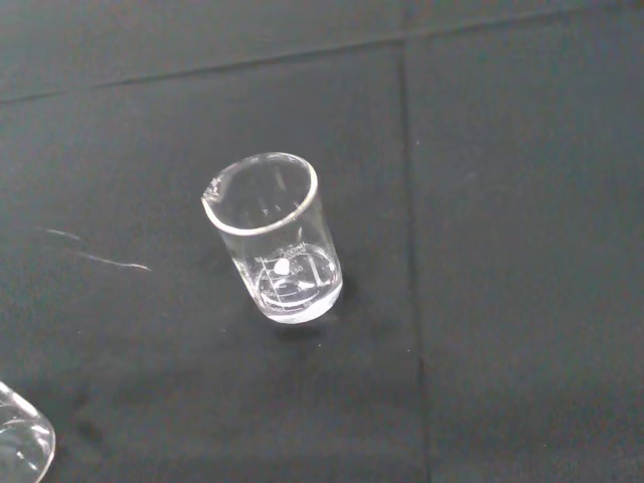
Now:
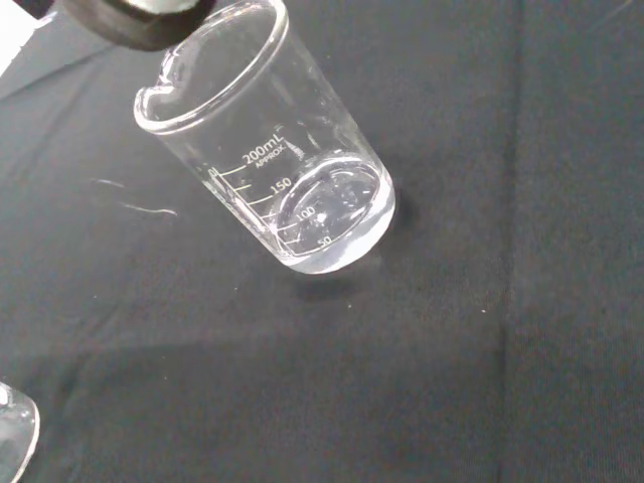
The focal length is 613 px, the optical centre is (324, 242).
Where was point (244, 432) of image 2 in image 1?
[254, 427]
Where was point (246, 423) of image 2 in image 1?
[254, 421]
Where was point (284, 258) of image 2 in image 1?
[274, 312]
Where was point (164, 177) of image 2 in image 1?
[128, 236]
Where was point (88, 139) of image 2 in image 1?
[21, 187]
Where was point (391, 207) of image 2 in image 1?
[340, 284]
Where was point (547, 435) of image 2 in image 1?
[449, 417]
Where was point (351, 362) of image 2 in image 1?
[327, 381]
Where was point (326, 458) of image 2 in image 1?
[319, 438]
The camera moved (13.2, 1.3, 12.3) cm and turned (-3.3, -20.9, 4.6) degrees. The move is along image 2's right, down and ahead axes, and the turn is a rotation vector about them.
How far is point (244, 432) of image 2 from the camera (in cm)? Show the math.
Same point in image 1: (254, 427)
Lens distortion: small
Corrected for the turn = (254, 427) rotated by (3.3, 20.9, -4.6) degrees = (495, 390)
Shift in x = 495 − 244 = 251 px
Pixels from centre = 495 − 324 = 171 px
Depth = (focal length × move right − pixels from centre × move ahead) / shift = (613 × 13.2 − 171 × 12.3) / 251 = (8091.6 − 2103.3) / 251 = 5988.3 / 251 = 23.9 cm
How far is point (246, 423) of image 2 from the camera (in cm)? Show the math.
Same point in image 1: (254, 421)
Lens distortion: small
Corrected for the turn = (254, 421) rotated by (3.3, 20.9, -4.6) degrees = (494, 384)
Shift in x = 494 − 246 = 248 px
Pixels from centre = 494 − 324 = 170 px
Depth = (focal length × move right − pixels from centre × move ahead) / shift = (613 × 13.2 − 170 × 12.3) / 248 = (8091.6 − 2091) / 248 = 6000.6 / 248 = 24.2 cm
